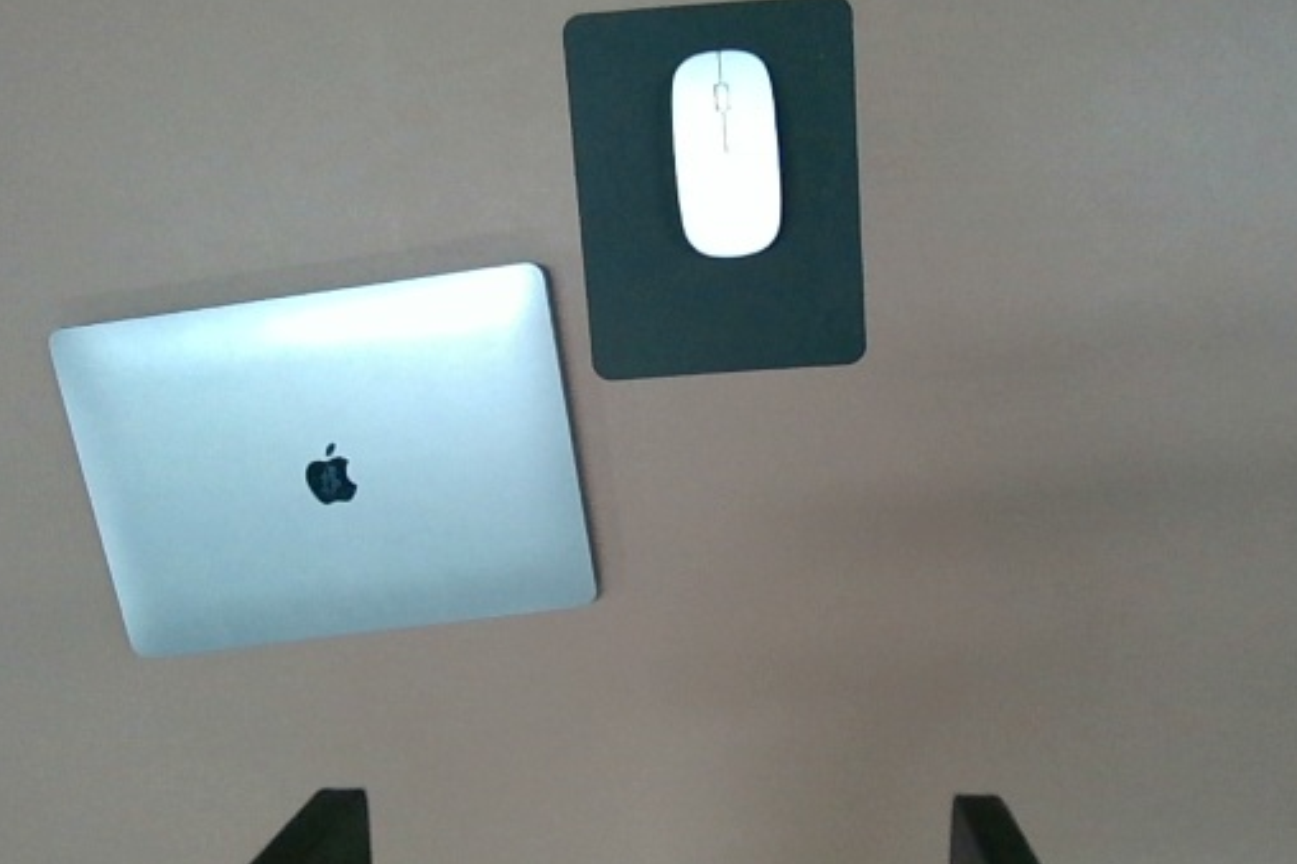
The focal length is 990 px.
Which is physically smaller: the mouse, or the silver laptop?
the mouse
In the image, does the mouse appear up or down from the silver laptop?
up
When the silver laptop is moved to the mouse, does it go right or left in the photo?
right
